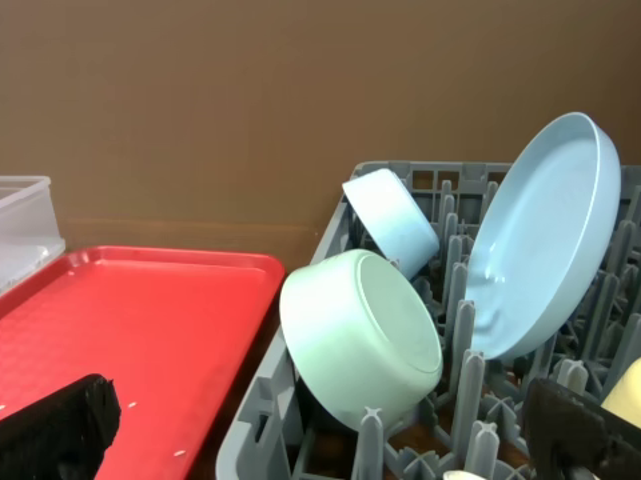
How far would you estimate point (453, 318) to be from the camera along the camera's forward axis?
391 mm

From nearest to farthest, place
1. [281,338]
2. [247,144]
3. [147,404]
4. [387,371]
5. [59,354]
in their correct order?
[387,371], [281,338], [147,404], [59,354], [247,144]

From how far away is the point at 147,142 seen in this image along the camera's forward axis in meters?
0.633

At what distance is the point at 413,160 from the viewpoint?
579 millimetres

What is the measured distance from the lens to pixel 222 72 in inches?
22.45

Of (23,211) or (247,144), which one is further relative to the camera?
(247,144)

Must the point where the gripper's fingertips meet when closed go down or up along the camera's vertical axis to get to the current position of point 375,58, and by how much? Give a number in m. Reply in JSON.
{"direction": "up", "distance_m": 0.258}

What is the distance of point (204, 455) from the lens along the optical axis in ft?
0.969

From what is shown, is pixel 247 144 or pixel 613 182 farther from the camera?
pixel 247 144

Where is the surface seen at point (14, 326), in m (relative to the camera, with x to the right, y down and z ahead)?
(-0.315, 0.089, 0.439)

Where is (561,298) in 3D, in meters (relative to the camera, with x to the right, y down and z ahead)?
(0.139, 0.033, 0.249)

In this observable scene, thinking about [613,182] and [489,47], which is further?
[489,47]

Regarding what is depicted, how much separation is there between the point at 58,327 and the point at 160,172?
0.291m

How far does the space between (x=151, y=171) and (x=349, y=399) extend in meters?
0.533

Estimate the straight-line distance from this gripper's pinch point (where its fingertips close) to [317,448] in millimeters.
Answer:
227

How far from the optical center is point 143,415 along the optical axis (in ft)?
1.079

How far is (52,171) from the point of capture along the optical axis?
684 mm

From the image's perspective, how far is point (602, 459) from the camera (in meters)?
0.069

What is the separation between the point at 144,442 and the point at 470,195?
461mm

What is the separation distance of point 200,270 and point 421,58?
0.371 meters

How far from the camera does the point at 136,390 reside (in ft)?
1.155

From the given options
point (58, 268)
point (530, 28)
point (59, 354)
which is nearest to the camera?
point (59, 354)

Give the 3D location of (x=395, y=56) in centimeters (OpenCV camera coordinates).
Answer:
(9.2, -22.3, 52.5)

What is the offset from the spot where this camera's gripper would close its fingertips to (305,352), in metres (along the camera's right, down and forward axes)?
(-0.008, 0.028, 0.147)

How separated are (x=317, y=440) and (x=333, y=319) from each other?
112 mm

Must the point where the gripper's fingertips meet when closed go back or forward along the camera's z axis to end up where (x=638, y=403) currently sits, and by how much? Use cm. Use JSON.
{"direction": "forward", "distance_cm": 7.3}

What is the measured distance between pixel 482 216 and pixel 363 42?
267 mm
